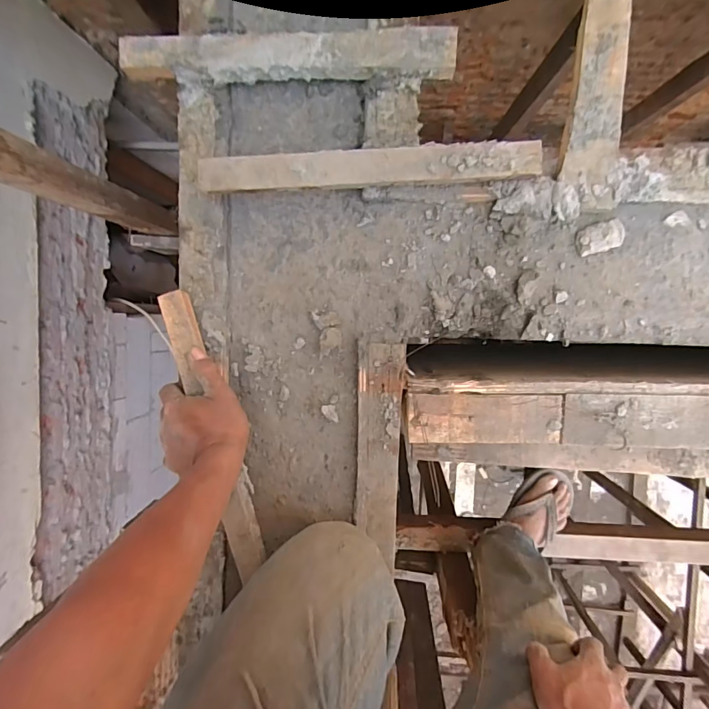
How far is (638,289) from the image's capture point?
47.8 cm

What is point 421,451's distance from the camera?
892 millimetres

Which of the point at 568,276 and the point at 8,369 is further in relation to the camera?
the point at 8,369

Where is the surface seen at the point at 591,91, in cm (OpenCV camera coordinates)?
(23.4, -26.0, 43.5)

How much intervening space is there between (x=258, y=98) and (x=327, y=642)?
54.4 centimetres

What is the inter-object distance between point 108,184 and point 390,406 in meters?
0.54

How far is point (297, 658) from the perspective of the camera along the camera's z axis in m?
0.36

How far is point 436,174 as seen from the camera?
0.44m

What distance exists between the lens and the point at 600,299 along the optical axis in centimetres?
48.2

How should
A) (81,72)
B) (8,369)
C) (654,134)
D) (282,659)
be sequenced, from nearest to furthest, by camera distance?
(282,659) → (8,369) → (81,72) → (654,134)

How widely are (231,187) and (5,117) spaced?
1211mm

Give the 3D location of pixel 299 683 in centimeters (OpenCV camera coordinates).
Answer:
(-4.5, 26.4, 35.4)

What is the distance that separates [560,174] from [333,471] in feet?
1.32

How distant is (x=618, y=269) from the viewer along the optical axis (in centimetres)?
47.9

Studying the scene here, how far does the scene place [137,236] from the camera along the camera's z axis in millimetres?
890

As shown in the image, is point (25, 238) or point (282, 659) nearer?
point (282, 659)

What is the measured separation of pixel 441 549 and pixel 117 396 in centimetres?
151.1

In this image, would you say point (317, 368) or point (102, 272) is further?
point (102, 272)

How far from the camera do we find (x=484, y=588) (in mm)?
687

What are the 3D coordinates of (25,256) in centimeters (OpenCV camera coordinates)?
(-98.2, -29.2, 131.4)

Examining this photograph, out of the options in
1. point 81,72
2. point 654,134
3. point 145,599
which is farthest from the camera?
point 654,134

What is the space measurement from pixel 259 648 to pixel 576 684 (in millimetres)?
318

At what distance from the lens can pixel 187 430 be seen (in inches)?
17.58
